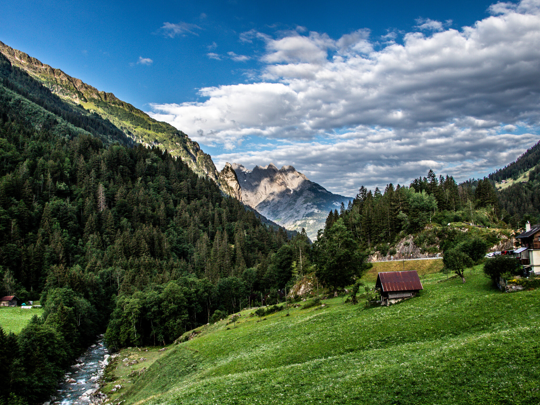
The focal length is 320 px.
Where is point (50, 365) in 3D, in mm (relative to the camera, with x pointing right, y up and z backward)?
(-39072, -29231, -57254)

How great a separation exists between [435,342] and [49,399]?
59.8m

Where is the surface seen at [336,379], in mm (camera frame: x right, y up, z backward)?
(5223, -13754, -24369)

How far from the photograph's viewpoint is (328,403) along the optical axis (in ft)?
67.9

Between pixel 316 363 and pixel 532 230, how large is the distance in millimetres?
46692

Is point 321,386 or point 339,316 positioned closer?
point 321,386

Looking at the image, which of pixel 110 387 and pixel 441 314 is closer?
pixel 441 314

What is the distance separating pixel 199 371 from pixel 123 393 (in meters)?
17.6

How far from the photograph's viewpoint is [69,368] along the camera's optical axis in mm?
68153

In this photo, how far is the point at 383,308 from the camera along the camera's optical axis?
157 ft

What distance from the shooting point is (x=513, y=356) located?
19742 millimetres

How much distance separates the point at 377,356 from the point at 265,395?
1044 cm

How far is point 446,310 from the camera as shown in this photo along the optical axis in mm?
37376

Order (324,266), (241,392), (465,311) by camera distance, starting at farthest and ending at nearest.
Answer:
(324,266) → (465,311) → (241,392)

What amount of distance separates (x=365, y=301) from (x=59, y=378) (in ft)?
195

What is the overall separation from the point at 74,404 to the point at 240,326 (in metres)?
29.9

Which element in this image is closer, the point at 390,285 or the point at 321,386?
the point at 321,386

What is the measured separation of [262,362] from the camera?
35884mm

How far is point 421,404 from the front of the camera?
58.0ft

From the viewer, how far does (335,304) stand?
63.4m

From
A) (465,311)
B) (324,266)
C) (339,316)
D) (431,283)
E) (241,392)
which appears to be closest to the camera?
(241,392)

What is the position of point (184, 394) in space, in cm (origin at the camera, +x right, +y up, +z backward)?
(-851, -1921, -3166)

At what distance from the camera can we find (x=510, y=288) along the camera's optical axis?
132 ft
